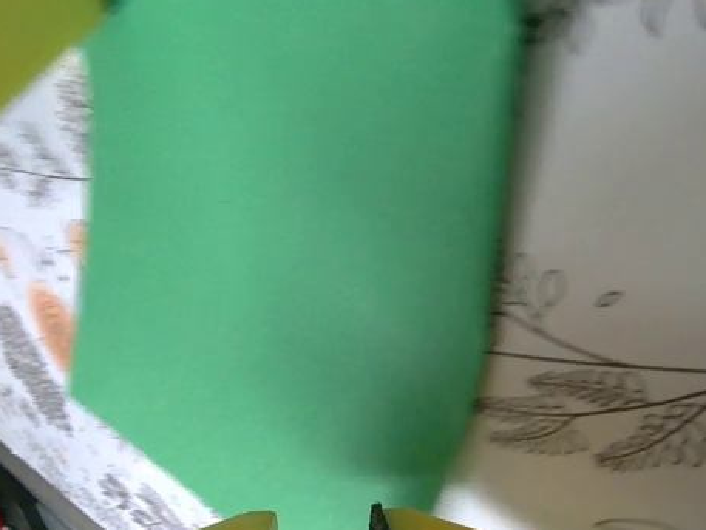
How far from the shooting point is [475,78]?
70 millimetres

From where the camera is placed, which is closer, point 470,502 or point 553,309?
point 553,309

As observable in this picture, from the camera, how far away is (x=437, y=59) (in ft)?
0.237

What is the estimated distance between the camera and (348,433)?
0.367ft

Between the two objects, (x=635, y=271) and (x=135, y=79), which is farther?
(x=135, y=79)

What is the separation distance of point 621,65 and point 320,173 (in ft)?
0.144

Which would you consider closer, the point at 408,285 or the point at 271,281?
the point at 408,285

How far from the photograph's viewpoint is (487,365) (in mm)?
85

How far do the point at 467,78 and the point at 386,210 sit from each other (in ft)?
0.072

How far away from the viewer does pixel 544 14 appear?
63 mm

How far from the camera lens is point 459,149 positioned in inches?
2.95

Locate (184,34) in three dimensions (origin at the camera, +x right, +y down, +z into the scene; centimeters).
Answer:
(-2.7, -3.7, 9.9)

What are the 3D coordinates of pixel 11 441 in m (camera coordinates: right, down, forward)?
(-0.199, 0.102, 0.333)

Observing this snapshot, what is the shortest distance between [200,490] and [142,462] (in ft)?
0.133

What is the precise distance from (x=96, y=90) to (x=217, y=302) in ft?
0.161

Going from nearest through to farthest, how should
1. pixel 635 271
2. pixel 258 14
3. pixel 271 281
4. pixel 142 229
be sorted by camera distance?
pixel 635 271 → pixel 258 14 → pixel 271 281 → pixel 142 229

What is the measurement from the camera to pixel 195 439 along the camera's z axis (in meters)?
0.157

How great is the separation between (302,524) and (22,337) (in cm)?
15.4

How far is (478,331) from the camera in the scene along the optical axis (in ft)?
0.274

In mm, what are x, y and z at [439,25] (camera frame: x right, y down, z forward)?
(10, -27, 71)

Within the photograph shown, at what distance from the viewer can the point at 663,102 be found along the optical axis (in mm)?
59

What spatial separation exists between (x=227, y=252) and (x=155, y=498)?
5.17 inches

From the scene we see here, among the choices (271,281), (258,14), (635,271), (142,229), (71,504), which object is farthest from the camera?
(71,504)
